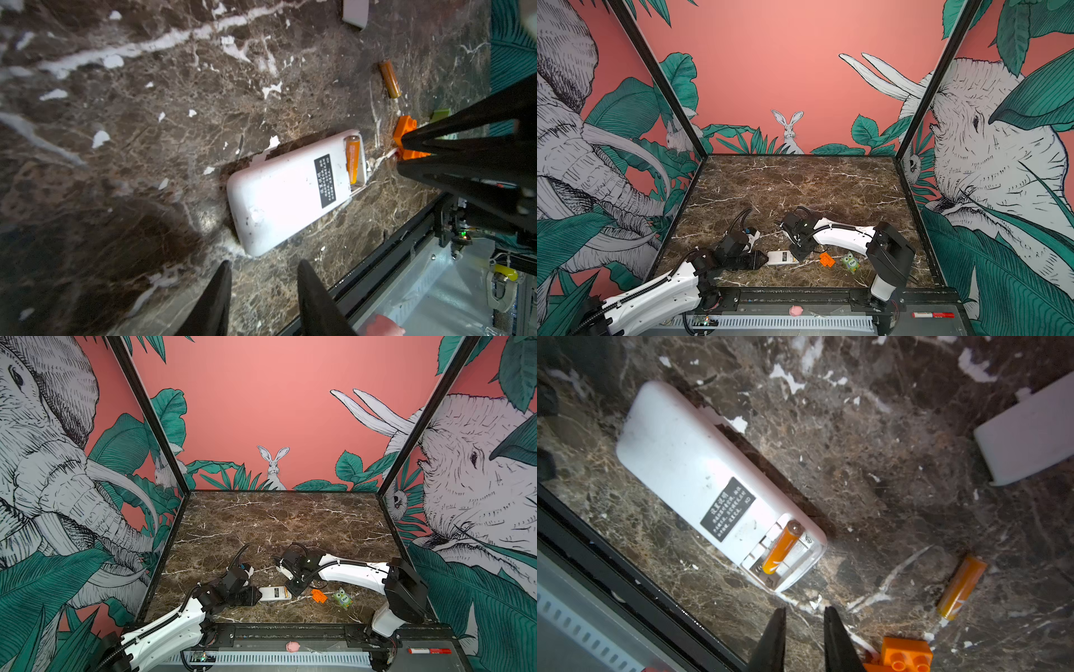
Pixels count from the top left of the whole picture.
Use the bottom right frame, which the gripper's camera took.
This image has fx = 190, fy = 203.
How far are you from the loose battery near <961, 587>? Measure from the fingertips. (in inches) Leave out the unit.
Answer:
4.0
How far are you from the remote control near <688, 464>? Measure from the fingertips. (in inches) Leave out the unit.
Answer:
3.9
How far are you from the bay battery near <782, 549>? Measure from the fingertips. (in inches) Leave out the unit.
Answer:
1.4
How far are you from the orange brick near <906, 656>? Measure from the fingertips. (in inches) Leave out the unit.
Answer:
3.8
